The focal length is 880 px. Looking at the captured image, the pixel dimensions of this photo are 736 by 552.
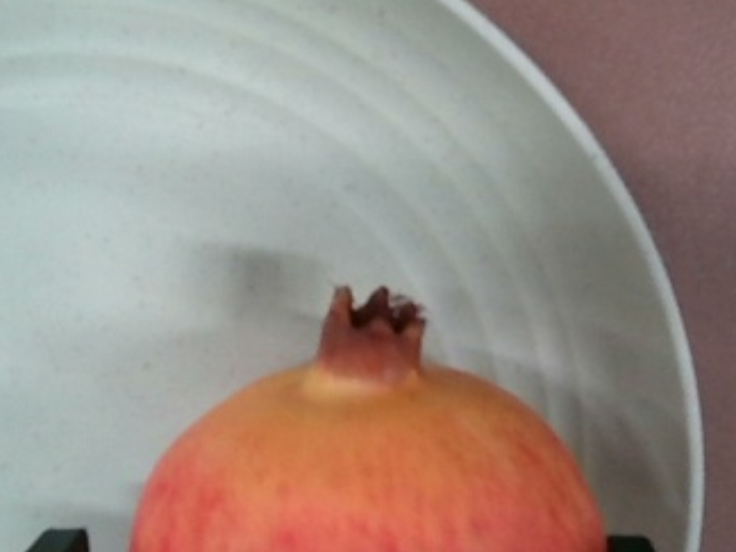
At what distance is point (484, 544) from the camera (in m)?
0.12

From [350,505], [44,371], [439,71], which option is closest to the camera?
[350,505]

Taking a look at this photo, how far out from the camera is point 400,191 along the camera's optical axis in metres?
0.16

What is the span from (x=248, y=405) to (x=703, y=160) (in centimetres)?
10.0

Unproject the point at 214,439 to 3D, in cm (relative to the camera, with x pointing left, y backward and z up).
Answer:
(2.3, -13.3, -2.4)

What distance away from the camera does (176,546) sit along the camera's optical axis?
0.12 meters

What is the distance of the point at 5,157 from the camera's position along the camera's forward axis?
160 millimetres

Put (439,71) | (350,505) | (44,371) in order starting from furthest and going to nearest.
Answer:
(44,371) → (439,71) → (350,505)

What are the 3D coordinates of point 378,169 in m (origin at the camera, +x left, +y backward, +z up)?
(-0.002, -0.161, 0.020)

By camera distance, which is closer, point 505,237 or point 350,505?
point 350,505

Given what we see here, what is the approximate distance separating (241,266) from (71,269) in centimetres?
3.1

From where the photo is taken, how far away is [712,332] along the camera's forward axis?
0.18 metres

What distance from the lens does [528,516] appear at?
0.12 m

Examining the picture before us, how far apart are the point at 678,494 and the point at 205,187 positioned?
103 mm

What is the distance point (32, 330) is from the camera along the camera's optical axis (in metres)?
0.17

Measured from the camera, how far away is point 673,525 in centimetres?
16.1

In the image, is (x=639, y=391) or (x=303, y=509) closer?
(x=303, y=509)

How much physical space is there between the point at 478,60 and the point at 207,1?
0.05 metres

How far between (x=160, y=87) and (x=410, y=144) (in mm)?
46

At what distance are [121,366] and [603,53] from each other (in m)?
0.11

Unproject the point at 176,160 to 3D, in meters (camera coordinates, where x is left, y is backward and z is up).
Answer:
(0.035, -0.161, 0.021)

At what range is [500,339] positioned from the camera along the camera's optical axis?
0.17 m
